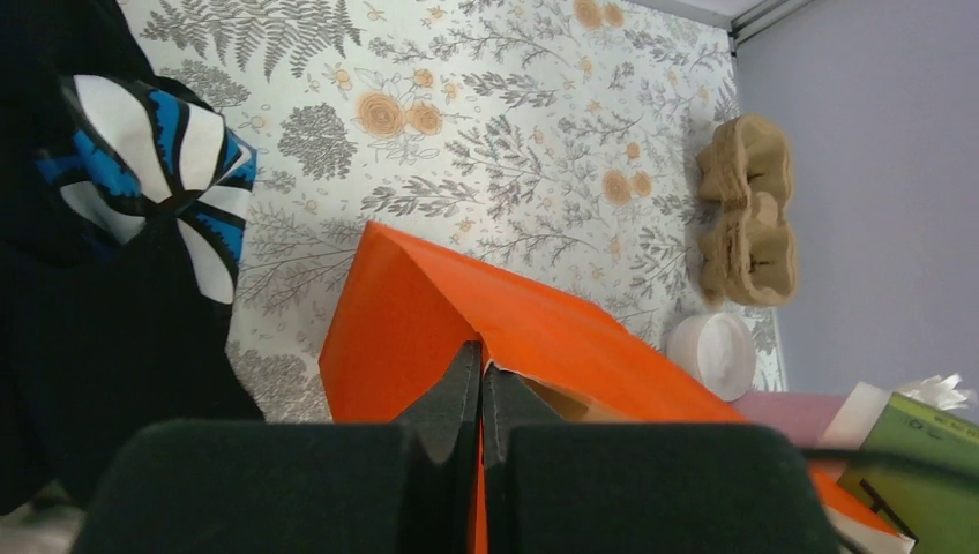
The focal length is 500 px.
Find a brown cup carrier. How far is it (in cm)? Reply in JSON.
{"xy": [739, 236], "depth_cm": 52.0}
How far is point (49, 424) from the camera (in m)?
0.23
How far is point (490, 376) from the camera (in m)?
0.11
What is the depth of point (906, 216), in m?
0.58
